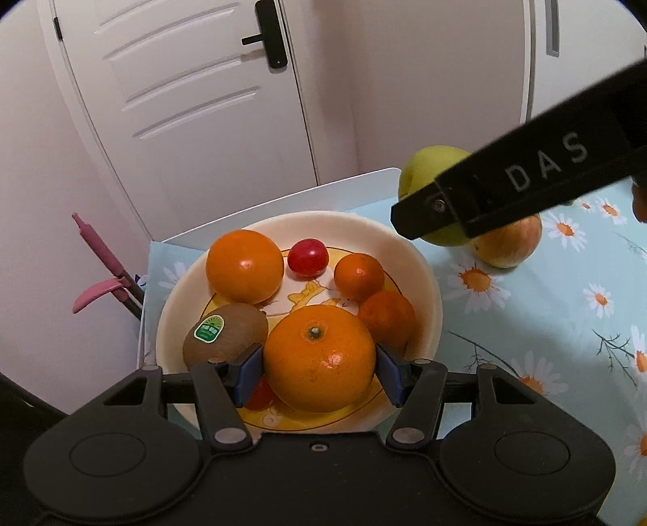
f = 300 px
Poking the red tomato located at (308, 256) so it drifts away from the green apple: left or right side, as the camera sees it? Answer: right
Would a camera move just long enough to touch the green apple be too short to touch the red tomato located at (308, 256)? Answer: yes
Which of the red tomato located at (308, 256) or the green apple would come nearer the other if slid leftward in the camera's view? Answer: the green apple
